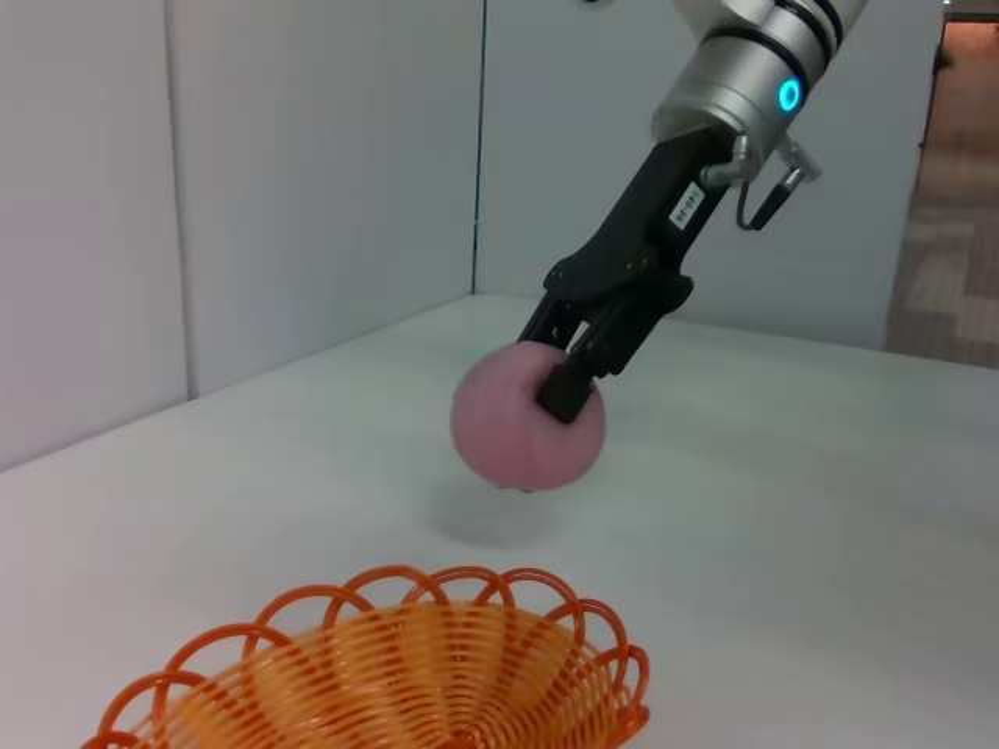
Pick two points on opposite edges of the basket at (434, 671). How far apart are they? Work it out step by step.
Actual span ≈ 13.9 cm
Edges: (174, 657), (647, 657)
Span in pixels = 647 - 174 = 473 px
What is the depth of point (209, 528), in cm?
44.7
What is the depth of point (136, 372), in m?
0.565
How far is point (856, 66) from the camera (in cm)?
75.6
